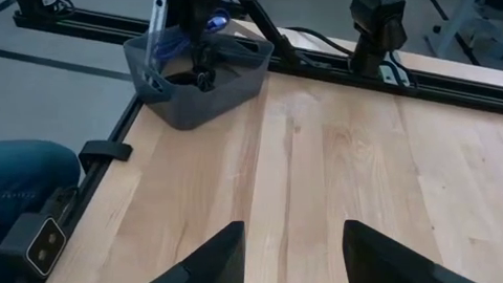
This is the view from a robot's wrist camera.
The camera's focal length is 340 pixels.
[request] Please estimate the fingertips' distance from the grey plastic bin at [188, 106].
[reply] 37.8 cm.
